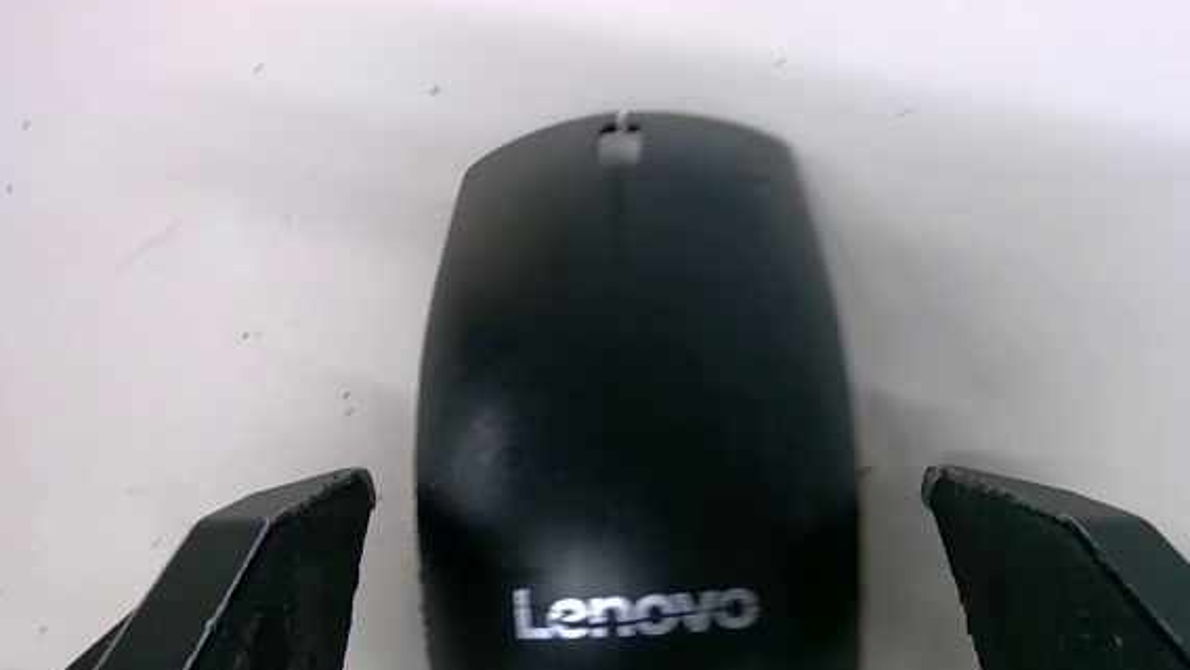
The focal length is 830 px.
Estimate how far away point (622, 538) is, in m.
0.09
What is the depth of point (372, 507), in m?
0.11
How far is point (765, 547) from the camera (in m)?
0.09
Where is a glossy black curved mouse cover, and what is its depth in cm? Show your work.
Pixel: (636, 475)
Edges: (418, 490), (855, 490)
Apparent size = 855 − 418 = 437 px
Actual size ≈ 5.4 cm
Distance from the camera = focal length × actual size ÷ apparent size = 830 × 5.4 ÷ 437 = 10.3 cm
